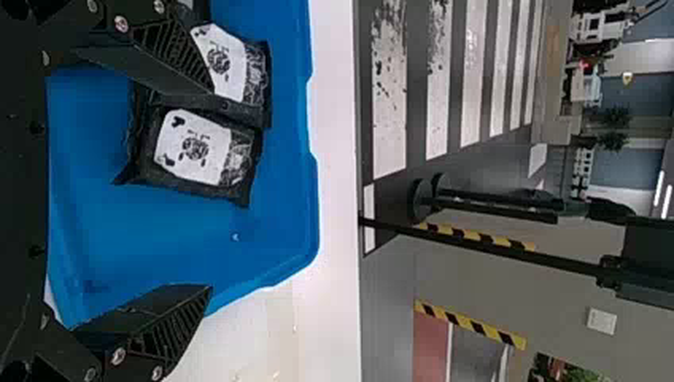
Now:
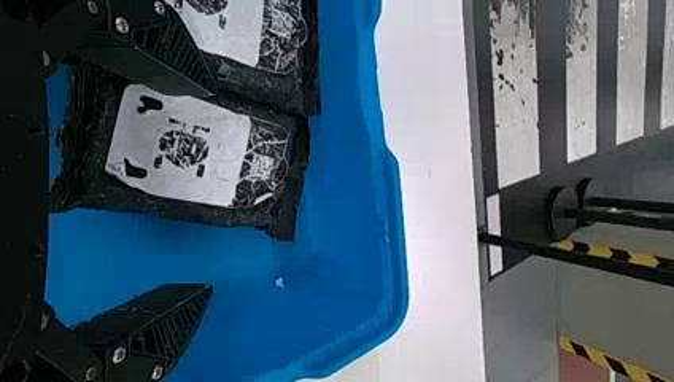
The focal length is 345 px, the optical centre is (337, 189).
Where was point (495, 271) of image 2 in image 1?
[368, 249]
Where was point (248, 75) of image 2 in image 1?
[236, 107]
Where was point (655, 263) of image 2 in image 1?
[479, 238]
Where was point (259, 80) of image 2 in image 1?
[242, 110]
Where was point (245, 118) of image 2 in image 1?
[228, 130]
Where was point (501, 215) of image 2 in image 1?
[375, 202]
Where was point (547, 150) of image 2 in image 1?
[412, 149]
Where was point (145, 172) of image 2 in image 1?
[174, 162]
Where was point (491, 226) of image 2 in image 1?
[367, 211]
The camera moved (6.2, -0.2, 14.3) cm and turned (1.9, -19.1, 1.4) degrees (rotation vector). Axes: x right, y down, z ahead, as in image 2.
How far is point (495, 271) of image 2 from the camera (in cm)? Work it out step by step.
In image 1: (368, 249)
Lens distortion: small
Corrected for the turn = (368, 249) rotated by (-1.9, 19.1, -1.4) degrees = (495, 265)
Parallax in y = 265 - 271 = -6 px, too small to triangulate
Estimated depth ≈ 176.1 cm
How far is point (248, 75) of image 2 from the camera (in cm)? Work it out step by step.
In image 1: (236, 107)
Lens distortion: small
Corrected for the turn = (236, 107) rotated by (-1.9, 19.1, -1.4) degrees = (352, 123)
Parallax in x = 352 - 248 = 104 px
Pixels from centre = 352 - 337 = 15 px
Depth = (focal length × move right - pixels from centre × move ahead) / parallax = (345 × 6.2 - 15 × 14.3) / 104 = (2139 - 214.5) / 104 = 1924.5 / 104 = 18.5 cm
